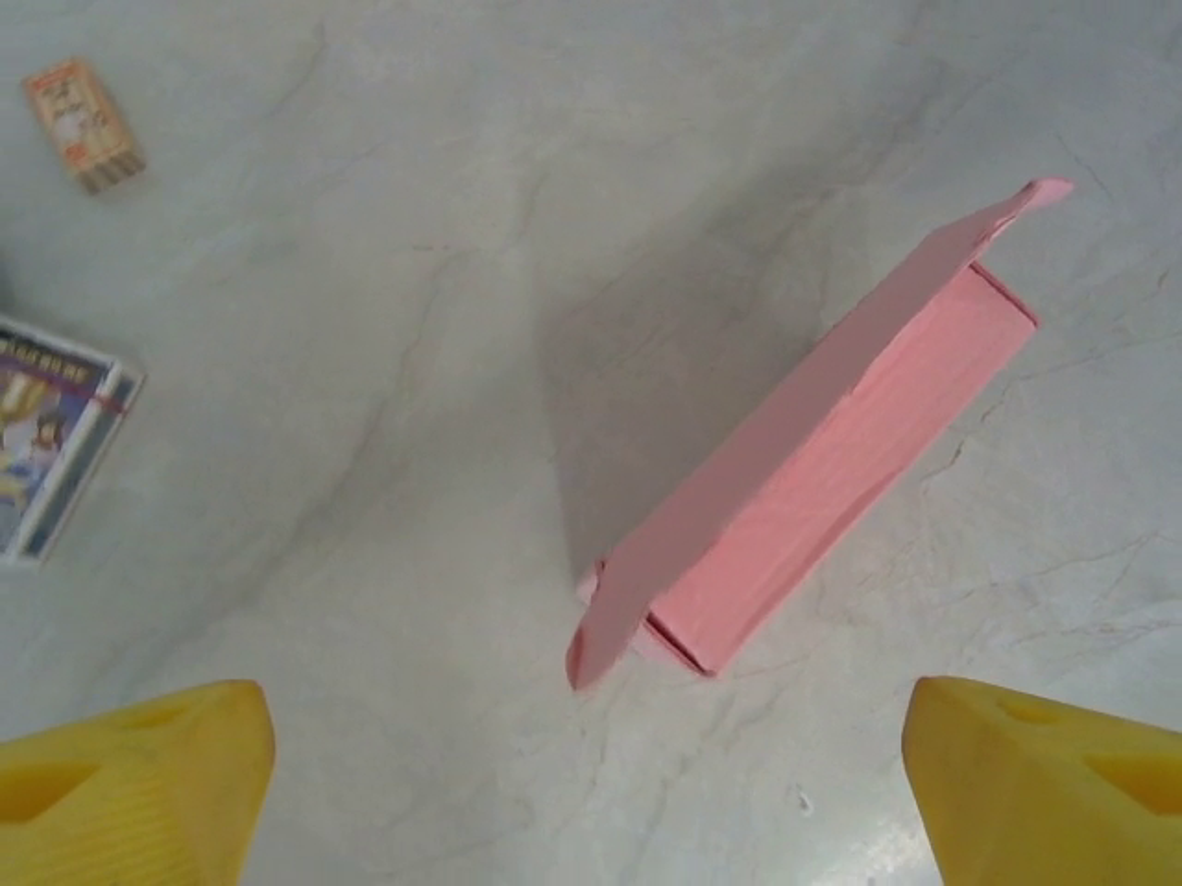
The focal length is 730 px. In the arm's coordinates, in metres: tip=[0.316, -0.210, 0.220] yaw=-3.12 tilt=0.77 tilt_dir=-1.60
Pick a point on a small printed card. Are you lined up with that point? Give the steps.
Small printed card: at (47, 429)
Going straight down, the gripper lands at: (561, 692)
Error right in the image ≈ -0.205 m
Error up in the image ≈ 0.100 m
Image right, in the arm's axes = (cos(yaw), sin(yaw)) = (cos(-3.12), sin(-3.12)) = (-1.000, -0.022)
Image up, in the arm's axes = (-sin(yaw), cos(yaw)) = (0.022, -1.000)
Move = error right · image right + error up · image up = -0.205 · (-1.000, -0.022) + 0.100 · (0.022, -1.000) = (0.207, -0.095) m
New position = tip + move = (0.316, -0.210) + (0.207, -0.095) = (0.523, -0.305) m
Length of the move = √(0.207² + (-0.095)²) = 0.228 m
Lined up (within 0.02 m)? 0.228 ≥ 0.02, so no
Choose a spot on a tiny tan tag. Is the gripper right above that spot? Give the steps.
Tiny tan tag: at (84, 126)
Going straight down, the gripper lands at: (561, 692)
Error right in the image ≈ -0.217 m
Error up in the image ≈ 0.246 m
Image right, in the arm's axes = (cos(yaw), sin(yaw)) = (cos(-3.12), sin(-3.12)) = (-1.000, -0.022)
Image up, in the arm's axes = (-sin(yaw), cos(yaw)) = (0.022, -1.000)
Move = error right · image right + error up · image up = -0.217 · (-1.000, -0.022) + 0.246 · (0.022, -1.000) = (0.222, -0.241) m
New position = tip + move = (0.316, -0.210) + (0.222, -0.241) = (0.538, -0.451) m
Length of the move = √(0.222² + (-0.241)²) = 0.328 m
Lined up (within 0.02 m)? 0.328 ≥ 0.02, so no
